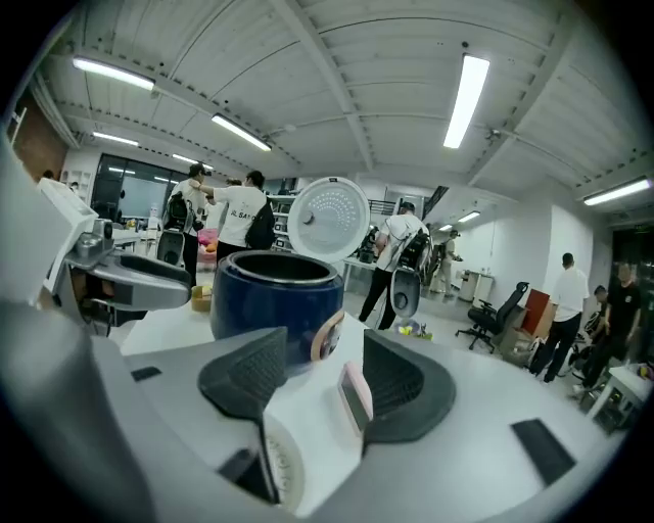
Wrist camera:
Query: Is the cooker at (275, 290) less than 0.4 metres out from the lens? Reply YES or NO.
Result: YES
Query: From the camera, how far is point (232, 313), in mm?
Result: Approx. 197 millimetres
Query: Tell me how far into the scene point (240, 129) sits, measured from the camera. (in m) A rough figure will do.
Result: Approx. 1.81 metres
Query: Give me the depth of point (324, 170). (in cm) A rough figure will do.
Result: Approx. 347 centimetres
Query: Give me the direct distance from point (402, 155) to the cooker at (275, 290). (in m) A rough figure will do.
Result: Approx. 3.31 metres
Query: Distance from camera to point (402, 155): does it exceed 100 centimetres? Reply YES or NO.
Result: YES
